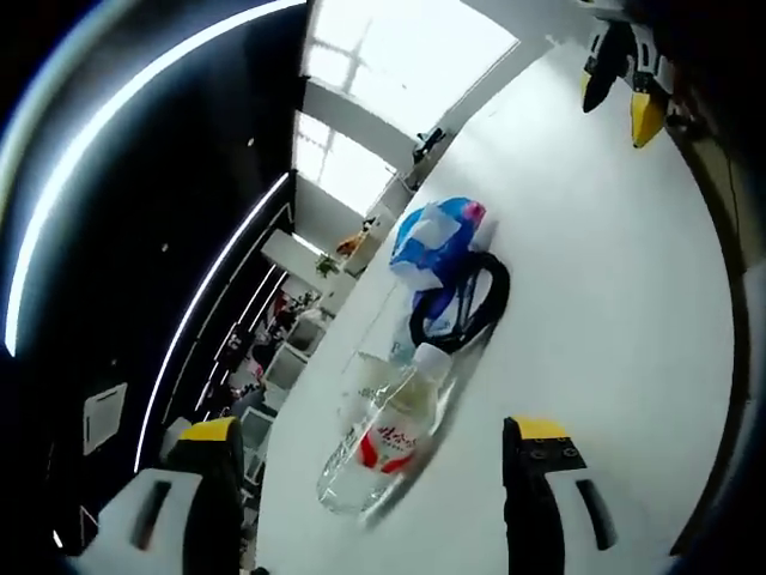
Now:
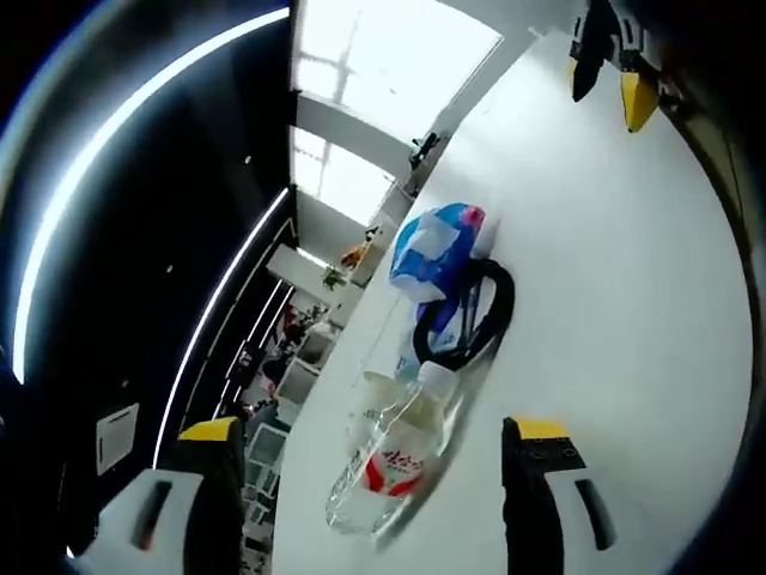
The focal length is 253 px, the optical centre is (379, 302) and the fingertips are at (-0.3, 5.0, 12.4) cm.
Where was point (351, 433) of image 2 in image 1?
[343, 413]
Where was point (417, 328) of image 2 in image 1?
[413, 315]
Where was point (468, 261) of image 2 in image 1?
[466, 253]
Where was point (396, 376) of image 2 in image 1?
[390, 359]
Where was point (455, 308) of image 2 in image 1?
[451, 297]
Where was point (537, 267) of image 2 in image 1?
[534, 265]
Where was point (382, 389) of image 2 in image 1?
[376, 371]
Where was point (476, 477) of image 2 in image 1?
[467, 459]
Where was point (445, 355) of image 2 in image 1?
[440, 339]
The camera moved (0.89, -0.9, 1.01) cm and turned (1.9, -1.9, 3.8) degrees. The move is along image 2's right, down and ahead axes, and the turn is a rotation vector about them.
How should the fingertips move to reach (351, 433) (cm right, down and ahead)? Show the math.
Same point in image 1: (343, 413)
Lens distortion: too large to triangulate
Depth ≈ 23.1 cm
Right of the camera ≈ -2.9 cm
Down from the camera ≈ 13.2 cm
Offset = (right, down, depth) − fingertips = (-2.9, 13.2, 23.1) − (-0.3, 5.0, 12.4) = (-2.6, 8.2, 10.7) cm
Is that point where the fingertips would close? no
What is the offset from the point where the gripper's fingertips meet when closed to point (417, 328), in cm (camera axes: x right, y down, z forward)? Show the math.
Same point in image 1: (413, 315)
Lens distortion: small
Without the rotation = (413, 315) rotated by (-1.9, 1.9, -3.8) degrees = (423, 321)
Shift in y = 321 − 328 = -7 px, too small to triangulate
Depth ≈ 30.0 cm
Right of the camera = (x − centre x) × depth / focal length = (417 − 379) × 30.0 / 253 = 4.5 cm
Down from the camera = (y − centre y) × depth / focal length = (328 − 302) × 30.0 / 253 = 3.1 cm
Offset = (right, down, depth) − fingertips = (4.5, 3.1, 30.0) − (-0.3, 5.0, 12.4) = (4.8, -1.9, 17.6) cm
Is that point where the fingertips would close? no
